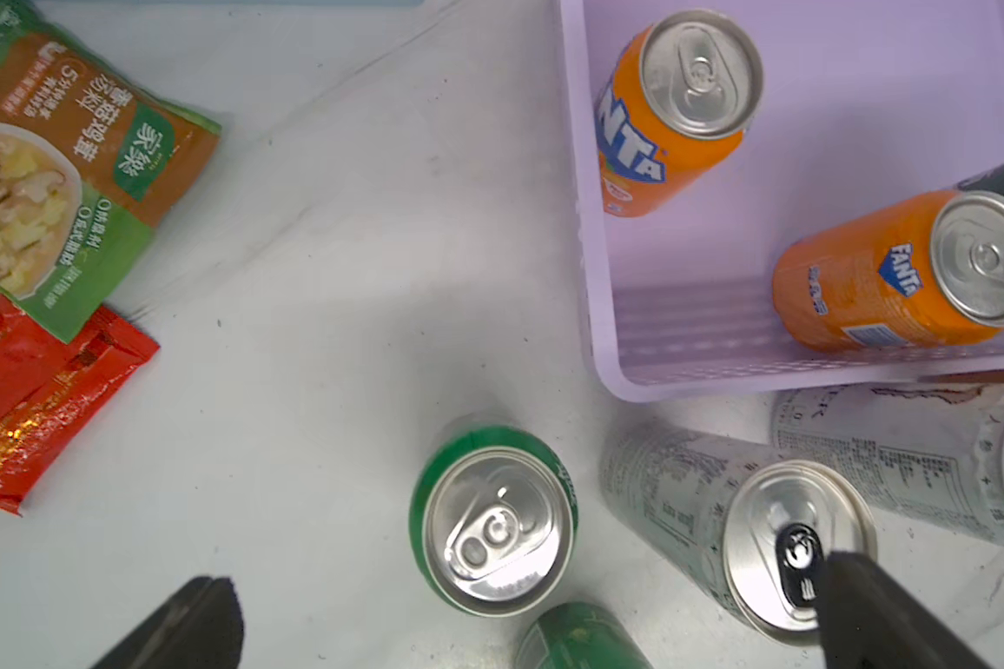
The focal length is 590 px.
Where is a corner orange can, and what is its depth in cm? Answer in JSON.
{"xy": [683, 90], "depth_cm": 23.9}
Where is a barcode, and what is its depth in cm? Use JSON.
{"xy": [874, 336], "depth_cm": 27.5}
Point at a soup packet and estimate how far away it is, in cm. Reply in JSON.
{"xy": [40, 159], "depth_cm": 29.8}
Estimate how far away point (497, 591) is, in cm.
20.3
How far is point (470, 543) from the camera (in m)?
0.204
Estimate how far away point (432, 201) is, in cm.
33.5
